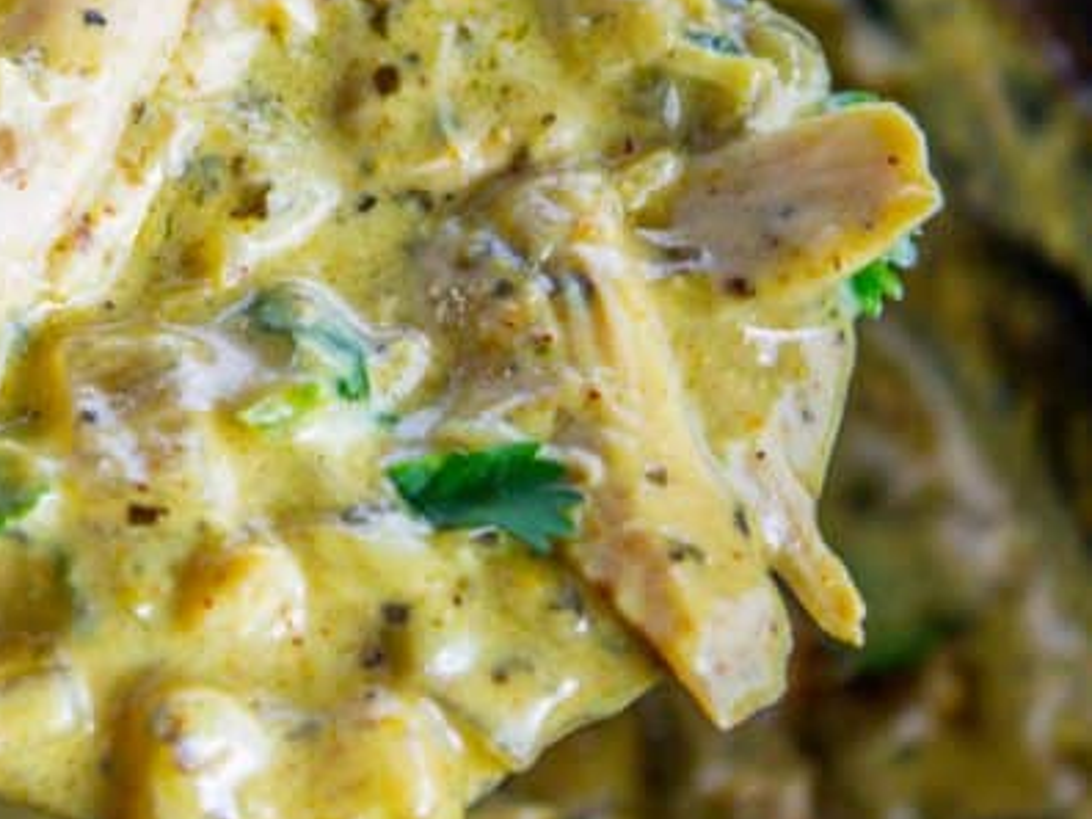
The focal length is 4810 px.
Query: Distance of the cilantro leaf seen at (494, 492) from camera < 10 cm?
(a) Yes
(b) No
Result: (b)
Query: Taking depth into account, what's the distance between the heaped food on ladle seen at (277, 321) and the cilantro leaf seen at (494, 492)?
(a) 2.1 cm
(b) 1.0 cm
Result: (a)
Query: Looking at this photo, what's the depth of the heaped food on ladle seen at (277, 321)?
(a) 36.0 cm
(b) 77.1 cm
(c) 165.4 cm
(d) 354.5 cm
Result: (a)
Query: Depth to the spot at pixel (42, 321), please.
(a) 7.9 cm
(b) 76.8 cm
(c) 35.9 cm
(d) 16.8 cm
Result: (c)
Query: What's the camera's distance to the spot at pixel (172, 169)?
(a) 24.6 cm
(b) 36.5 cm
Result: (b)
Query: Quick check: how far is the spot at pixel (787, 343) from the spot at pixel (172, 169)?
(a) 4.9 cm
(b) 10.8 cm
Result: (a)
Query: The spot at pixel (260, 577) is how far from the camera?
(a) 34.9 cm
(b) 75.9 cm
Result: (a)
Query: What's the length of the vector from the spot at pixel (42, 321) to the spot at pixel (260, 577)?
Result: 2.6 cm
